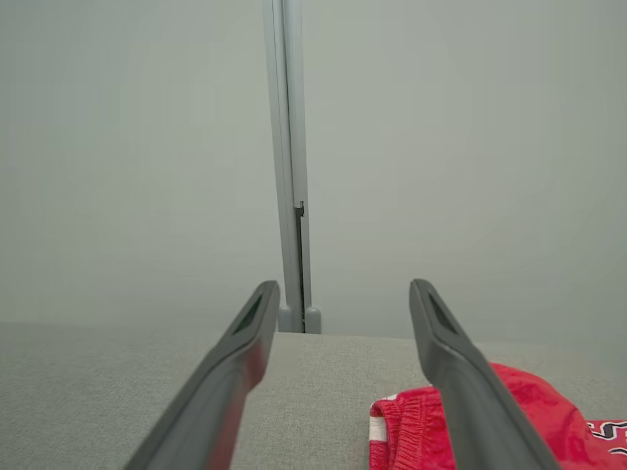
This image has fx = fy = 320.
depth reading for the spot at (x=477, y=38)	56.2 centimeters
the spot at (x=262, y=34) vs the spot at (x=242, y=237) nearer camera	the spot at (x=262, y=34)
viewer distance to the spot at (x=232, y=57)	64.3 centimeters
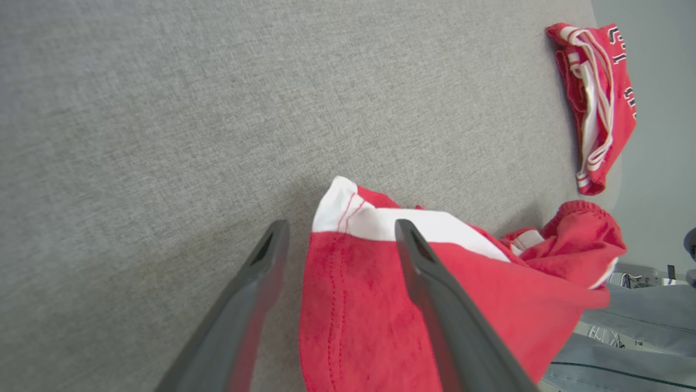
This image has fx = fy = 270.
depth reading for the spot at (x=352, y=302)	11.1 centimeters
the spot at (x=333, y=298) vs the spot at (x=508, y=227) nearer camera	the spot at (x=333, y=298)
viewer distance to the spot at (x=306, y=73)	14.1 centimeters
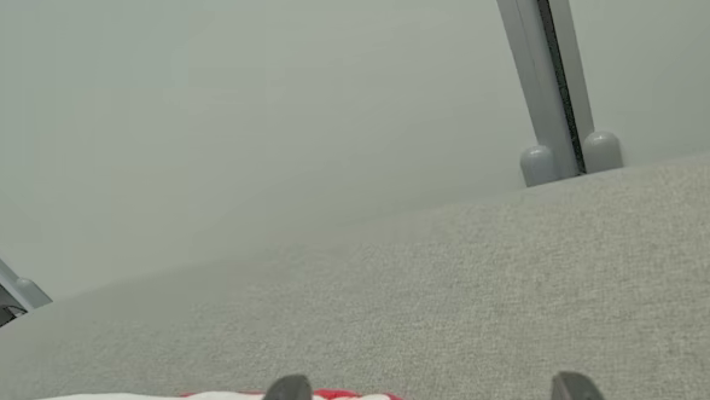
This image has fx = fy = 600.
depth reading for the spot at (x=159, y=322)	42.5 centimeters
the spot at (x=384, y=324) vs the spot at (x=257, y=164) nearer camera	the spot at (x=384, y=324)
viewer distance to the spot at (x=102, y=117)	85.7 centimeters
